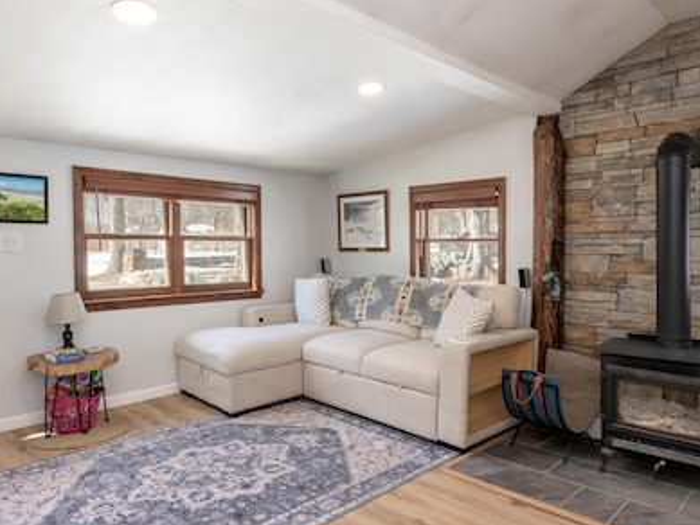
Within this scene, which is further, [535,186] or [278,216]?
[278,216]

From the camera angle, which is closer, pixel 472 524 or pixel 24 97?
pixel 472 524

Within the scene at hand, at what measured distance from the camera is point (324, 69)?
3.13 metres

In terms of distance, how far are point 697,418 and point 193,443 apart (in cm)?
293

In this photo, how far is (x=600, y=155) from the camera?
3699mm

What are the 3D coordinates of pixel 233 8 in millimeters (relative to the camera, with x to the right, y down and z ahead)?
(-497, -1081, 2399)

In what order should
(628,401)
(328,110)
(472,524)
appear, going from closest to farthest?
(472,524)
(628,401)
(328,110)

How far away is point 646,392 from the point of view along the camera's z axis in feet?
9.48

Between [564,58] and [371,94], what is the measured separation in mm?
1175

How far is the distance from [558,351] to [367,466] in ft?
5.20

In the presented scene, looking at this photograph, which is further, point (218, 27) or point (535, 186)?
point (535, 186)

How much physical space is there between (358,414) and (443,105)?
2.28 m

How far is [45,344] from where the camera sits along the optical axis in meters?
3.99

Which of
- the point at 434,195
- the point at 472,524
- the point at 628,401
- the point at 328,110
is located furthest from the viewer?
the point at 434,195

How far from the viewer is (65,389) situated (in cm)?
374

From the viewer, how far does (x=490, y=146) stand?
4322mm

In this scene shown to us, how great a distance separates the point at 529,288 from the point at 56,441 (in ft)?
11.4

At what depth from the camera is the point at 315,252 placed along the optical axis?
5.85 metres

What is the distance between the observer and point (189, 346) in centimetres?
446

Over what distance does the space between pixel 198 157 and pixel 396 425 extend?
2810 mm

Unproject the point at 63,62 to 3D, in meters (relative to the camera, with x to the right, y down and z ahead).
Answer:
(-1.40, -0.98, 2.75)

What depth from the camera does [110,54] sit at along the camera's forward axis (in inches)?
108

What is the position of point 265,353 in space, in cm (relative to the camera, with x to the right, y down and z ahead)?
(-65, 70, 415)
